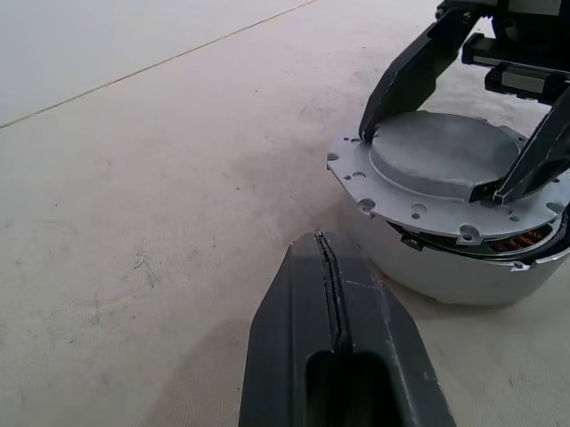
Query: how far away is the spot at pixel (313,277) from the camera in this shot
Result: 6.9 centimeters
Query: From where the camera stands, is the spot at pixel (386,318) or the spot at pixel (494,368) closer?
Result: the spot at pixel (386,318)
Query: Depth difference? the spot at pixel (164,72) vs. the spot at pixel (511,72).
Result: 12.9 centimeters
Query: Find the distance between the spot at pixel (26,359) and the camera.
Result: 12.4 centimeters
Query: Depth to the spot at pixel (20,242), please.
Result: 16.4 centimeters
